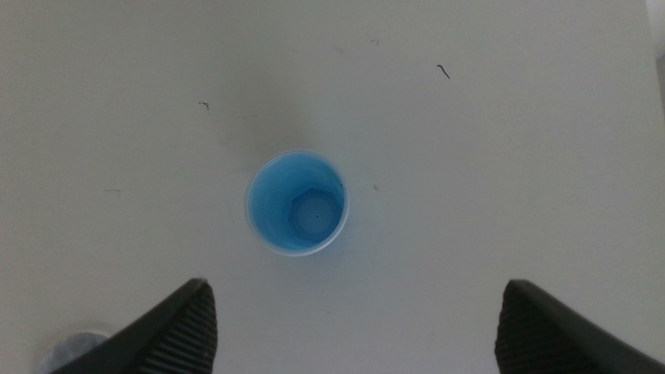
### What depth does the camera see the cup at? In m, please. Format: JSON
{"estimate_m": 0.390}

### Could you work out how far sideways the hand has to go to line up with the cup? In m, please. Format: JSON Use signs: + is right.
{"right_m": -0.036}

